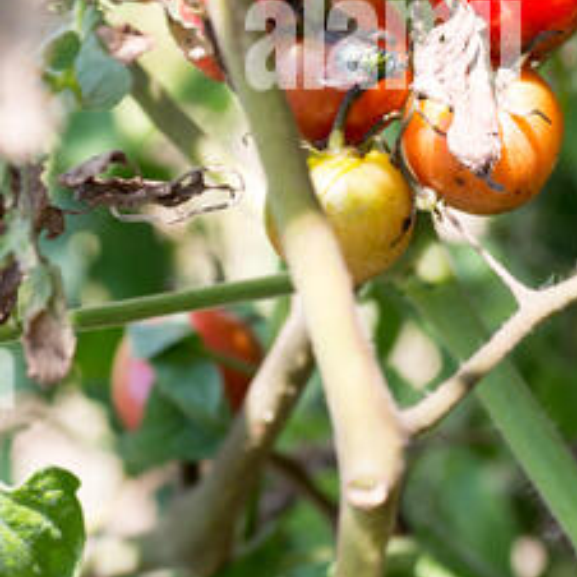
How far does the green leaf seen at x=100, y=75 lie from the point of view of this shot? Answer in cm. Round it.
64

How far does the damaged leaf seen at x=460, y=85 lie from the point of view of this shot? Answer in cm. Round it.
66

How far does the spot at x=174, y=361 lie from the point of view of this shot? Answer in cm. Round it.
102

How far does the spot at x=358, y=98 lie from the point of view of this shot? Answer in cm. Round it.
71

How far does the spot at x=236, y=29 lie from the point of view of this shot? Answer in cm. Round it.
54

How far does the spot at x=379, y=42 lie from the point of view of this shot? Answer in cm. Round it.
70

